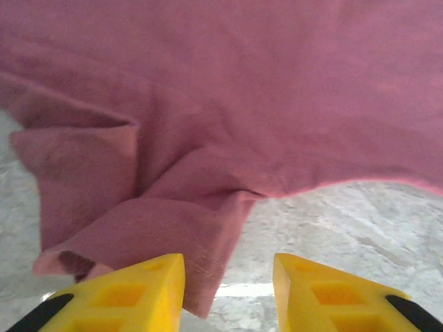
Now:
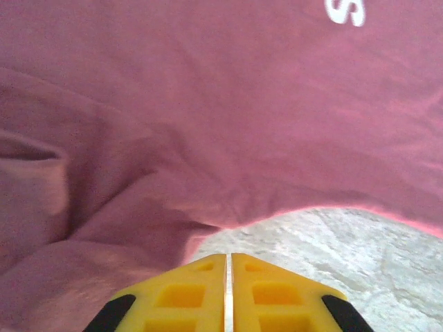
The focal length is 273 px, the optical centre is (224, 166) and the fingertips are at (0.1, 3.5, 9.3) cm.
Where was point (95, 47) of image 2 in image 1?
[149, 32]
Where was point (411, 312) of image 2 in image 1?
out of view
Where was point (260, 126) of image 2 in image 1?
[301, 102]
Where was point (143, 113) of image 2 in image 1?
[193, 90]
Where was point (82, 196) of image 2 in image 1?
[143, 165]
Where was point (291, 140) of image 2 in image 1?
[332, 116]
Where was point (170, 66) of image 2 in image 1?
[216, 46]
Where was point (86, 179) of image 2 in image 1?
[147, 150]
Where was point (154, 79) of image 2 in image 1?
[201, 59]
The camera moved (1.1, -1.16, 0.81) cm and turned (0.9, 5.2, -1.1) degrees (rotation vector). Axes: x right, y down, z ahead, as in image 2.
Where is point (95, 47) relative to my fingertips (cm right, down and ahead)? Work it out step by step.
In image 1: (149, 32)
Lens distortion: small
Without the rotation = (149, 32) rotated by (-0.9, -5.2, 1.1) degrees = (125, 32)
Parallax in x = 125 - 95 = 30 px
Pixels from centre = 125 - 224 = -99 px
Depth = (focal length * move right - pixels from centre * move ahead) / parallax = (273 * 1.1 - (-99) * 0.81) / 30 = (300.3 - (-80.19)) / 30 = 380.49 / 30 = 12.7 cm
Right of the camera = (x - centre x) * depth / focal length = (95 - 224) * 12.7 / 273 = -6.0 cm
Down from the camera = (y - centre y) * depth / focal length = (47 - 166) * 12.7 / 273 = -5.5 cm
From the fingertips = (right, down, depth) - fingertips = (-6.0, -5.5, 12.7) - (0.1, 3.5, 9.3) = (-6.1, -9.0, 3.4) cm
Between the fingers? no
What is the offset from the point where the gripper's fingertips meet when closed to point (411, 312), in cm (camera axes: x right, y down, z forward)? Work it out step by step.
In image 1: out of view, so can't triangulate
Depth: about 19.2 cm
Right of the camera: about 13.3 cm
Down from the camera: about 10.5 cm
From the fingertips = (right, down, depth) - fingertips = (13.3, 10.5, 19.2) - (0.1, 3.5, 9.3) = (13.2, 7.0, 9.9) cm
Between the fingers? no
